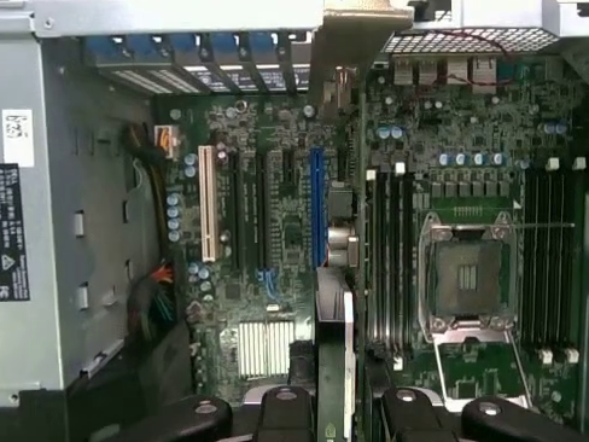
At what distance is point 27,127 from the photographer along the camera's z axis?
0.716 ft

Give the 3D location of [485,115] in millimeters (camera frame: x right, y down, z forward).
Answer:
(145, -80, 352)

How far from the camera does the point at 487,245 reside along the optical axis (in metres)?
0.361

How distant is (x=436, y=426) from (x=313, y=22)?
17.0 cm

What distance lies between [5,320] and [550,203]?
361mm

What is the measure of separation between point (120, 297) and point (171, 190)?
0.321 feet

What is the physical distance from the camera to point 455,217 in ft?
1.182

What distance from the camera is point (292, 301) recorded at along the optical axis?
0.371 m

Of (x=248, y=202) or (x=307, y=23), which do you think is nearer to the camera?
(x=307, y=23)

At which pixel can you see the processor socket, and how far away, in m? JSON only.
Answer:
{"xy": [467, 275], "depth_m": 0.365}

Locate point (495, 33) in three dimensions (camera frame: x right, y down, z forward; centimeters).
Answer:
(9.8, -9.2, 22.5)

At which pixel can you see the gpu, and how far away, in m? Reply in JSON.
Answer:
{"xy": [338, 336], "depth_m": 0.129}

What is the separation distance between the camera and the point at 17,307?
8.97 inches

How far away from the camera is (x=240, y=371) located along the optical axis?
37.8cm

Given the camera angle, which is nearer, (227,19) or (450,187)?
(227,19)

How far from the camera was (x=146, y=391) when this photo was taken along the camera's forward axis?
10.79 inches

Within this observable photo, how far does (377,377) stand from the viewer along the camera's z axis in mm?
125

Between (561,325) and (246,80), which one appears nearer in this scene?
(246,80)

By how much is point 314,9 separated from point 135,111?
0.562 feet
